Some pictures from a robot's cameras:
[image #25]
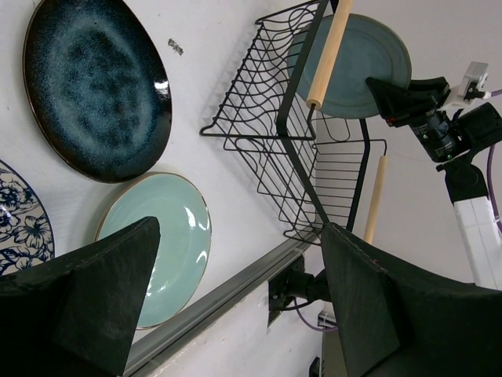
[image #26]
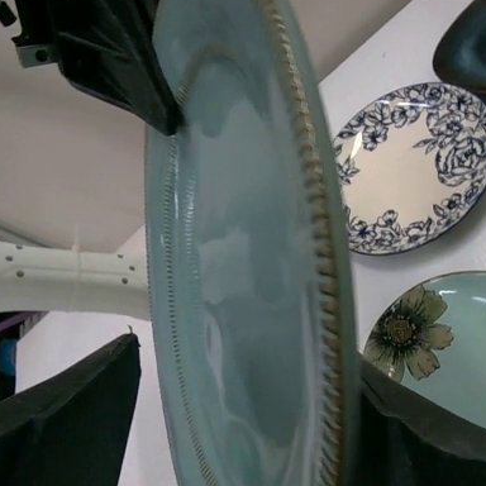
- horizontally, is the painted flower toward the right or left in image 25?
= left
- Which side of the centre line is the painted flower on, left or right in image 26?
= right
